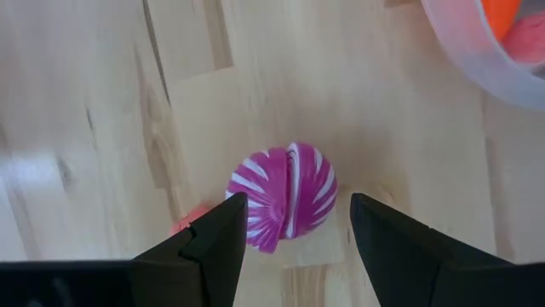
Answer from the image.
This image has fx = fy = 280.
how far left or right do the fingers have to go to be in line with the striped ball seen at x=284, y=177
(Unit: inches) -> 0.2 inches left
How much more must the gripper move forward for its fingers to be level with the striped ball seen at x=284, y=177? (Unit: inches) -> 0.7 inches
